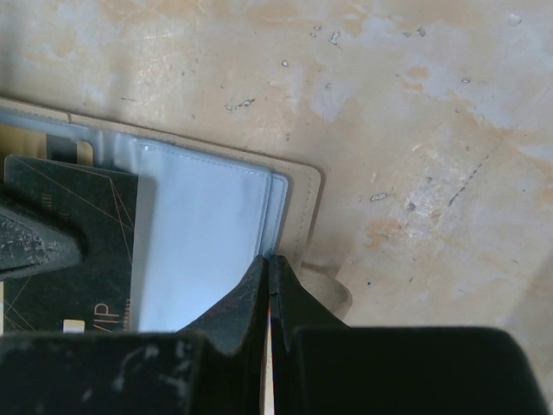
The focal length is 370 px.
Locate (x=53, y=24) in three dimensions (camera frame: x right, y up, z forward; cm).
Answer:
(-8.5, 7.0, 14.2)

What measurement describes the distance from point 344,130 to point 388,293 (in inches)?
2.70

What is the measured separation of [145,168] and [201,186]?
0.02m

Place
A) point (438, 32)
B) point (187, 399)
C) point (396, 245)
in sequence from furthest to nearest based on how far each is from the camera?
1. point (396, 245)
2. point (438, 32)
3. point (187, 399)

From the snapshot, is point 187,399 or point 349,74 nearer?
point 187,399

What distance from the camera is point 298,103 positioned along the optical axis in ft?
0.45

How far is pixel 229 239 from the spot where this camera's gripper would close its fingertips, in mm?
20

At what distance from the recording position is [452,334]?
0.110 ft

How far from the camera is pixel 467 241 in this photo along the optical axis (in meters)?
0.14

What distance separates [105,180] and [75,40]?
0.05 m

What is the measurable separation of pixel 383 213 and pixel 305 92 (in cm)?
5.4

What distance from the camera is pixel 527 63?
12.1cm

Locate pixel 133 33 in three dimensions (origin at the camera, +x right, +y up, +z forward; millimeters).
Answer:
(-53, 64, 138)

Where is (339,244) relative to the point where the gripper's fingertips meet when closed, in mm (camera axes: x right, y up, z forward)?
(27, 7, 1)

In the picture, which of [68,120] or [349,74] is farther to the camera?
[68,120]

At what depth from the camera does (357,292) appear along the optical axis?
0.15 metres

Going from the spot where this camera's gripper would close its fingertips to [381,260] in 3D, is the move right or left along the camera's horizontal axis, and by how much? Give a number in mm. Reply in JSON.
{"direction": "right", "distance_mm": 44}

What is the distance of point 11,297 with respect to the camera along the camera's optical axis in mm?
155

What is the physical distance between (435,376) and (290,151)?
4.60 inches

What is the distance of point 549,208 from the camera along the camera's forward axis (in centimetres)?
13.3

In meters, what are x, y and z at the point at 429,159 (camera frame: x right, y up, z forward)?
(0.055, 0.017, 0.134)

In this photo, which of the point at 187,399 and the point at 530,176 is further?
the point at 530,176

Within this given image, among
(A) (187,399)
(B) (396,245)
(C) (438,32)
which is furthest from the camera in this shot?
(B) (396,245)

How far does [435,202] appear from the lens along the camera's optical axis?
13.9 centimetres

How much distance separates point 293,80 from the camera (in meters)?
0.13

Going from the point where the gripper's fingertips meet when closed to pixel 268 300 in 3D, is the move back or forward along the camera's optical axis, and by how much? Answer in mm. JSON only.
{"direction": "back", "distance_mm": 47}

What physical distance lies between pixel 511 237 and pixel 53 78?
188 millimetres
